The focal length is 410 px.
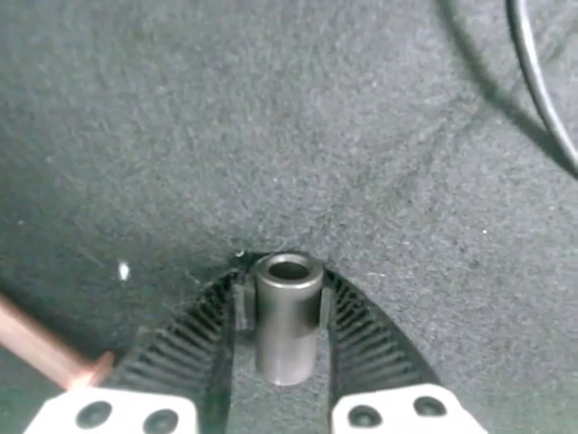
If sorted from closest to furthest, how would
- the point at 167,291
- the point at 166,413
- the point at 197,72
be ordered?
1. the point at 166,413
2. the point at 197,72
3. the point at 167,291

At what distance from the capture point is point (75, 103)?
10.7cm

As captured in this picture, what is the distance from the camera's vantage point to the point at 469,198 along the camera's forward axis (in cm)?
12.0

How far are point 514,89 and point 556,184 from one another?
3.2 cm

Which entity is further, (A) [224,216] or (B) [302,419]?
(B) [302,419]

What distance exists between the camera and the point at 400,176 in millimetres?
116

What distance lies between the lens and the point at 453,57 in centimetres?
10.2

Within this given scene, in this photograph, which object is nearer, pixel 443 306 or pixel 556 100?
pixel 556 100

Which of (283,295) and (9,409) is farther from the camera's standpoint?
(9,409)

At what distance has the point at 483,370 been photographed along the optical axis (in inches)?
5.96

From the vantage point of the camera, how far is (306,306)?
116 millimetres

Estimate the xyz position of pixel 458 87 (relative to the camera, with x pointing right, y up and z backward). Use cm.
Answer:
(4.1, 3.3, -10.5)

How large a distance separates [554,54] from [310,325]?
9.6 cm

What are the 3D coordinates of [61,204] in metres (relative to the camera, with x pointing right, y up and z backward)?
(-0.070, 0.004, -0.120)

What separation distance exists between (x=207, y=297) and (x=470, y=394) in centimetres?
11.3

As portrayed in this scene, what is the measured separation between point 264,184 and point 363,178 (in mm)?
29

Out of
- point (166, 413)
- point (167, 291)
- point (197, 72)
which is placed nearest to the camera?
point (166, 413)

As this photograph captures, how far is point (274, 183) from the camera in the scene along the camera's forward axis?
0.117 metres

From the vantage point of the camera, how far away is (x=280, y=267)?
0.403 ft

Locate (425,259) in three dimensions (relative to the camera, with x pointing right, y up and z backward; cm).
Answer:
(4.0, -1.4, -12.9)

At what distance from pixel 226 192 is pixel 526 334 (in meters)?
0.115

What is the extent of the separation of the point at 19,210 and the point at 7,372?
0.066m

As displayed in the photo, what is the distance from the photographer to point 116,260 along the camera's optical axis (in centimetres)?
12.9
